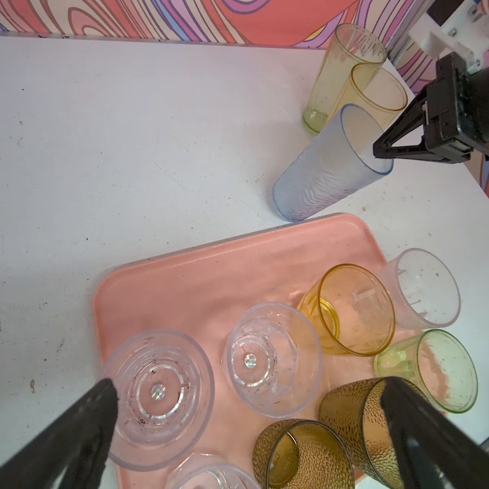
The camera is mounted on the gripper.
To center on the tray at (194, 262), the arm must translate left.
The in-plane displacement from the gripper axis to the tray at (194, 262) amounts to 2.6 inches to the left and 3.4 inches down.
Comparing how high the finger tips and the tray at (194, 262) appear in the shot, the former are lower.
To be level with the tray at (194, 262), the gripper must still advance 8.8 inches.
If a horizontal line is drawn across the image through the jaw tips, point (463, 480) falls below it.
